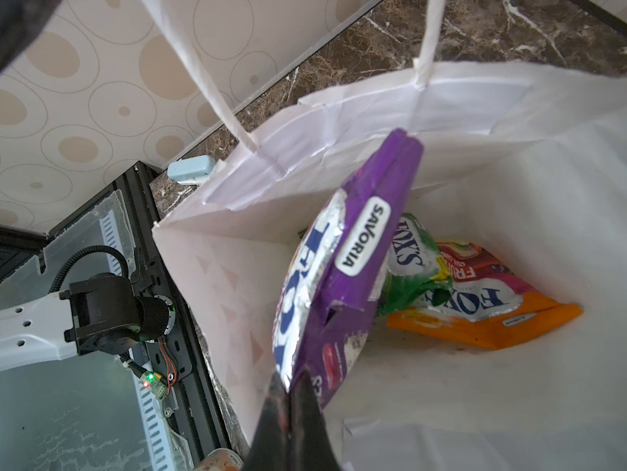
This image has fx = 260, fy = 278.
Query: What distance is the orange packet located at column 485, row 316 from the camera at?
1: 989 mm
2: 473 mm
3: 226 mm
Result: 3
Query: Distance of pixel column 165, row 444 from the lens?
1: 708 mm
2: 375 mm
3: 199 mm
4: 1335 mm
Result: 2
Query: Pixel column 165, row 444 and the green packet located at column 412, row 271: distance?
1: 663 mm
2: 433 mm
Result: 2
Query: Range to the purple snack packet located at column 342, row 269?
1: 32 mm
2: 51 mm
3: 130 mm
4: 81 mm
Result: 4
